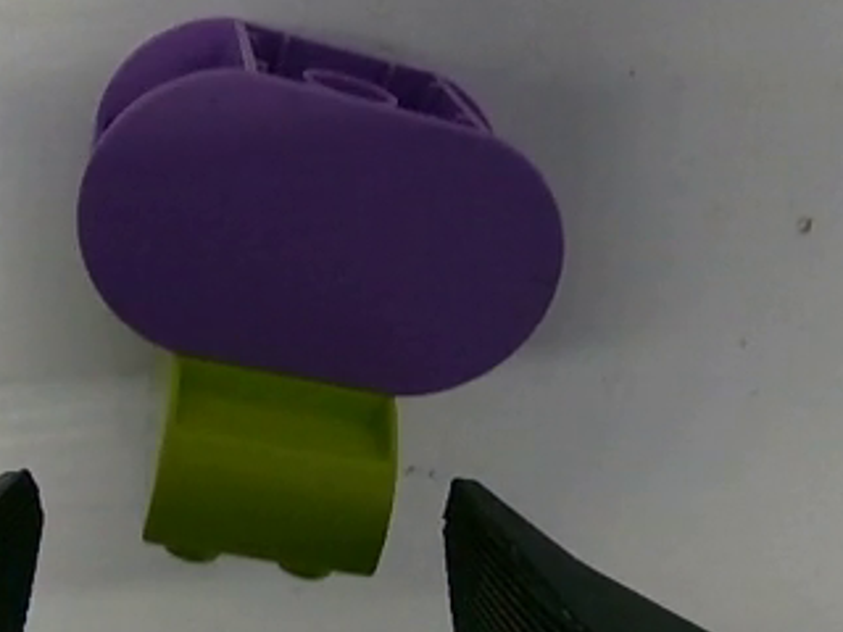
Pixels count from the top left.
**Question:** tcp to the purple lego seen at (322, 227) along the approach axis, how far
[centimetres]
**Answer:** 1.4 centimetres forward.

**Question:** How far is it from the fingertips to the lime green lego seen at (272, 472) (centimetres)?
**Answer:** approx 1.7 centimetres

**Question:** Does the purple lego seen at (322, 227) appear on the left or right relative to the tool tip?
**Answer:** Right, that's it.

